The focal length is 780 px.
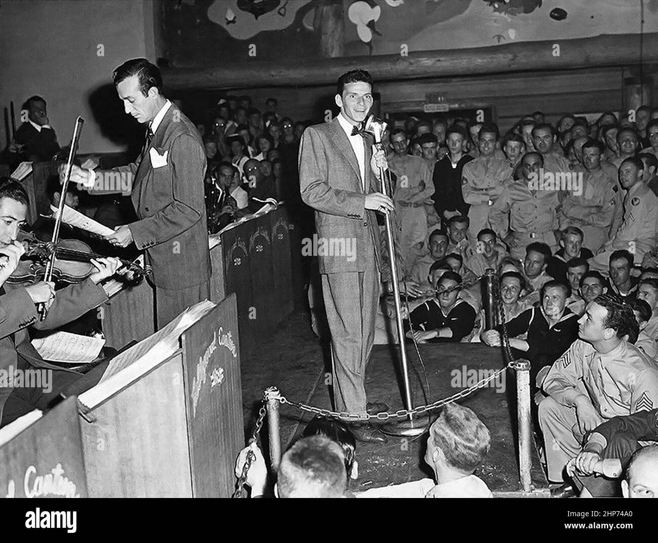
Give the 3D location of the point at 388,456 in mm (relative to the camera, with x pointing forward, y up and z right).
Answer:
(3637, -867, 280)

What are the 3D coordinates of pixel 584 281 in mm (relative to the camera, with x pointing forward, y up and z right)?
(5094, -65, 1671)

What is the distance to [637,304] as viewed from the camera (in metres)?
4.75

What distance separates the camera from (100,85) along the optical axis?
10141mm

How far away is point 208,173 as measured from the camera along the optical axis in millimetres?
7227

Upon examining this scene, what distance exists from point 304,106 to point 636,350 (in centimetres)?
815

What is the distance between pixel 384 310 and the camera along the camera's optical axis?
557 cm

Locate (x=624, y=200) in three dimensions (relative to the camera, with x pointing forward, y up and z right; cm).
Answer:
(695, 64, 264)

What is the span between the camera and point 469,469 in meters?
2.71

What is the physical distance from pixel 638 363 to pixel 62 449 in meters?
2.52

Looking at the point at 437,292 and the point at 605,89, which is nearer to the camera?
the point at 437,292

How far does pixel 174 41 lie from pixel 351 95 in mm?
7870

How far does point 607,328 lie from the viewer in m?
3.50

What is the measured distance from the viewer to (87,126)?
10141mm

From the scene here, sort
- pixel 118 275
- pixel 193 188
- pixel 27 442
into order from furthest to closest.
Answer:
pixel 118 275
pixel 193 188
pixel 27 442

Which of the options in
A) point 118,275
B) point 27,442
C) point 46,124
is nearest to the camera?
point 27,442

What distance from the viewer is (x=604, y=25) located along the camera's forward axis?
10.1m

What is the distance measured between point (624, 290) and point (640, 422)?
2.42 m

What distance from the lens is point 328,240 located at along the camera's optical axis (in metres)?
3.68

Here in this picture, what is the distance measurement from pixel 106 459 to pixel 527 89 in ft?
30.0

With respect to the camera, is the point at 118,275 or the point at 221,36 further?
the point at 221,36

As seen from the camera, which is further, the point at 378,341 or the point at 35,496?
the point at 378,341

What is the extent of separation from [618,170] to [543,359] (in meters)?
3.25
